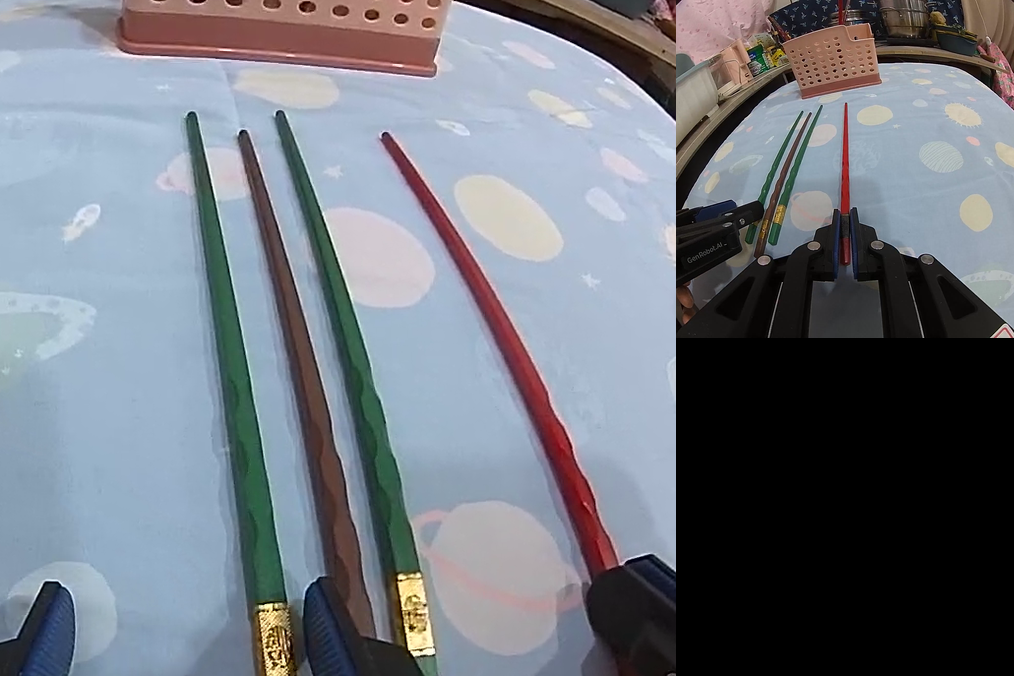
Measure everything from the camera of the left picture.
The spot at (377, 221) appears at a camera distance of 9 inches.
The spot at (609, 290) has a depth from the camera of 10 inches.
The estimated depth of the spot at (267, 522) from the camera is 5 inches.
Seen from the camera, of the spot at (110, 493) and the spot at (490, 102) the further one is the spot at (490, 102).
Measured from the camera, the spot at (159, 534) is 5 inches away.
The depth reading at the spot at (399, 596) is 5 inches.
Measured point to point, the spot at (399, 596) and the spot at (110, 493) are 3 inches apart.
